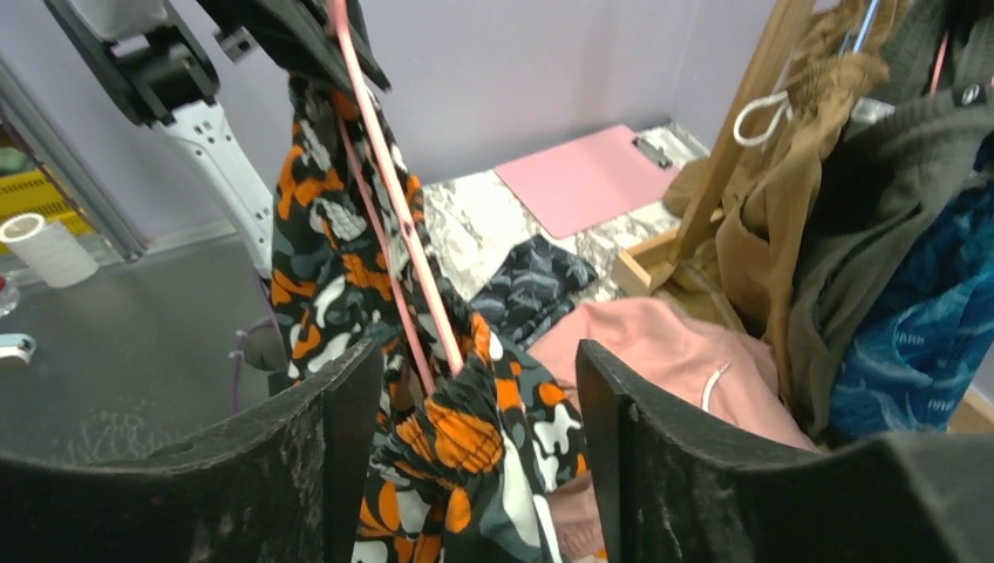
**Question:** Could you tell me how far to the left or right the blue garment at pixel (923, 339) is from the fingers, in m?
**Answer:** Probably 0.314m to the right.

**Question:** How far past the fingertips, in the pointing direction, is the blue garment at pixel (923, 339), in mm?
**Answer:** Approximately 123mm.

